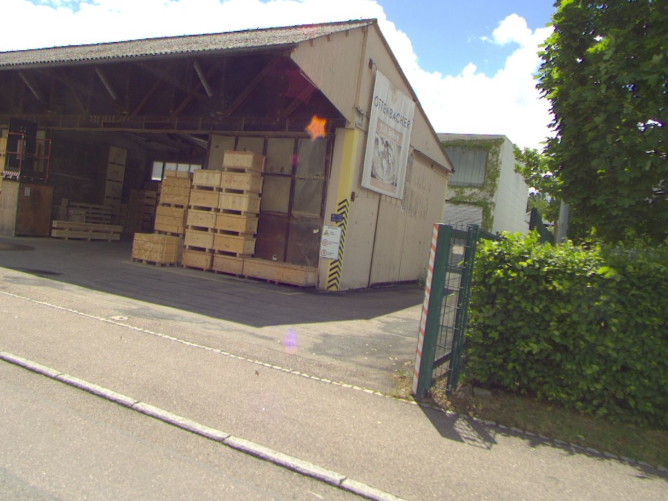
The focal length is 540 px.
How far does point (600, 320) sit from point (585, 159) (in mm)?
2771

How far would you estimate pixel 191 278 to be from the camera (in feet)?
45.4

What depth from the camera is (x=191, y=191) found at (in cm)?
1621

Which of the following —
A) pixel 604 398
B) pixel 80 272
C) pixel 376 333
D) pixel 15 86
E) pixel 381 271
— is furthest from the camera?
pixel 15 86

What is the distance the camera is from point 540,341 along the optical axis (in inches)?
226

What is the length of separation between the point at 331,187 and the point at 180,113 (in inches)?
248

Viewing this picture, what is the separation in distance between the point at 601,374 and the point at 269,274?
10558 millimetres

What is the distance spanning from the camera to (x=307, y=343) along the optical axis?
25.5 feet

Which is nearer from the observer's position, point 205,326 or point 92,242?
point 205,326

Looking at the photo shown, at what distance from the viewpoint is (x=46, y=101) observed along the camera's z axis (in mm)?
20800

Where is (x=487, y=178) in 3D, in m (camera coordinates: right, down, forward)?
(11.07, -5.06, 40.72)

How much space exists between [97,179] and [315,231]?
59.1ft

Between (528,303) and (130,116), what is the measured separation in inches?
660

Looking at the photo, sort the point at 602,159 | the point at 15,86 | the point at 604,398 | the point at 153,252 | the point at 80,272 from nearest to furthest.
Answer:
the point at 604,398, the point at 602,159, the point at 80,272, the point at 153,252, the point at 15,86

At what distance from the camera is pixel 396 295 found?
1630 centimetres

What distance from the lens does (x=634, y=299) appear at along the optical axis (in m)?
5.43

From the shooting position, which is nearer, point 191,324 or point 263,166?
point 191,324

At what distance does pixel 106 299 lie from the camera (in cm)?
914

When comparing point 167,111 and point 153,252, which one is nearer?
point 153,252

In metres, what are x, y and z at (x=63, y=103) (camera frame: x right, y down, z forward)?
(-10.87, -5.68, 20.72)

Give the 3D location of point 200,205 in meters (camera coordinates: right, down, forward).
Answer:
(-4.02, -1.31, 15.94)

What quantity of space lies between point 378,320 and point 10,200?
15.7 metres

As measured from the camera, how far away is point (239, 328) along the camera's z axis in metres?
8.17
